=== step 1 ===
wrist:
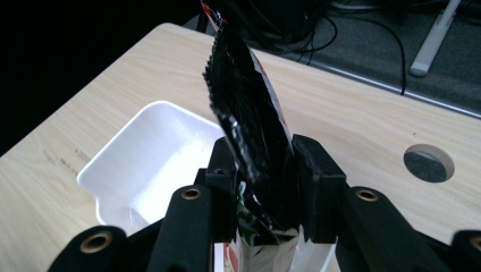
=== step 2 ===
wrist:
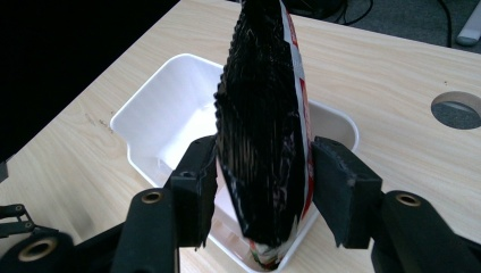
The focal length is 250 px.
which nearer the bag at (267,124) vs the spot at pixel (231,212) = the bag at (267,124)
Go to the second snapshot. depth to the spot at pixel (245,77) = 8.5 cm
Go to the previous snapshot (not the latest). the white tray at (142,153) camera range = 29.7 cm
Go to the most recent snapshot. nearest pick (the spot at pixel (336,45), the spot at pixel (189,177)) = the spot at pixel (189,177)
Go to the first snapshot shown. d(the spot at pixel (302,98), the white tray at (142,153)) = 22.9 cm
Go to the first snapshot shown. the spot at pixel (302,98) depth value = 35.7 cm
